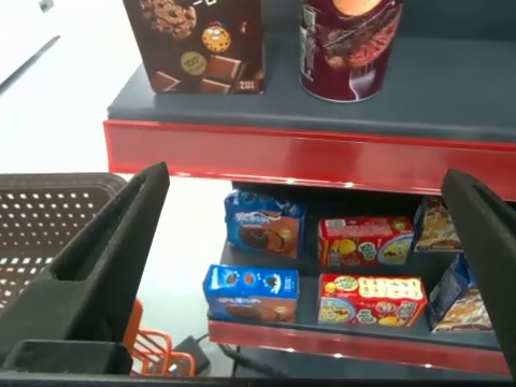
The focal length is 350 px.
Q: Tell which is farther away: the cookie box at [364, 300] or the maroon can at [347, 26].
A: The cookie box, it's more distant.
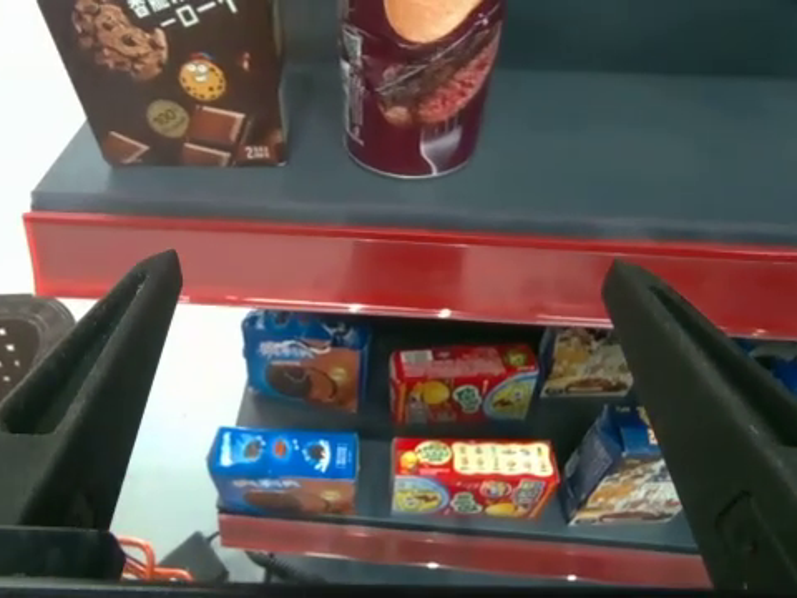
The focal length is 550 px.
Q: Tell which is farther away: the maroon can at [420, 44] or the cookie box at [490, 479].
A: The cookie box, it's more distant.
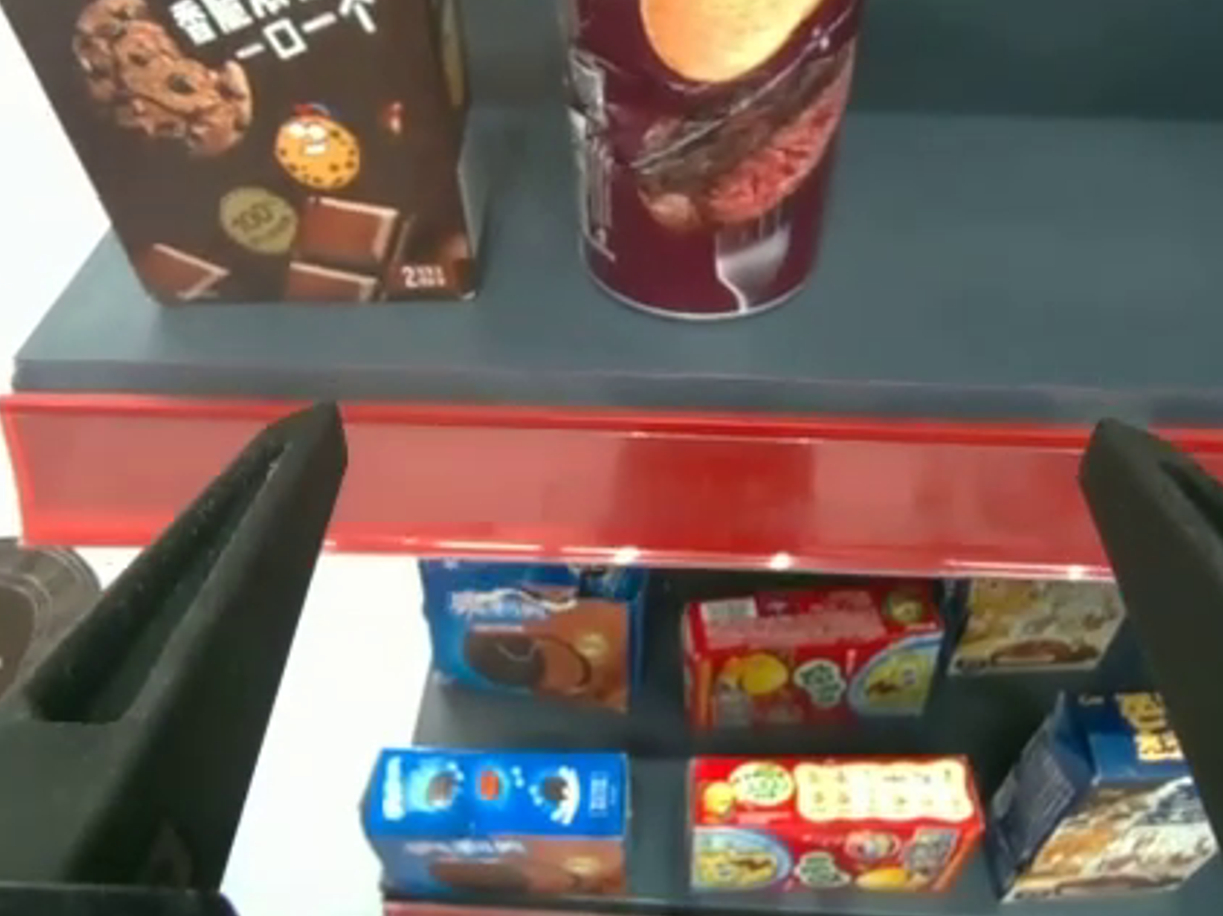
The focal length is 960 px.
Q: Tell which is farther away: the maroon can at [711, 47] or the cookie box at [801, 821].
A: The cookie box, it's more distant.
